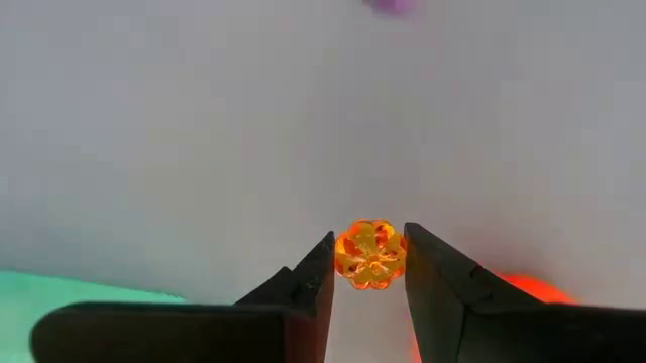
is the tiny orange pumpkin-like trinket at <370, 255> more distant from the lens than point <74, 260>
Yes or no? No.
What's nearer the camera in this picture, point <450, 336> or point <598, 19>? Should be point <450, 336>.
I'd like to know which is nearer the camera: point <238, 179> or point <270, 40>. Point <270, 40> is closer to the camera.
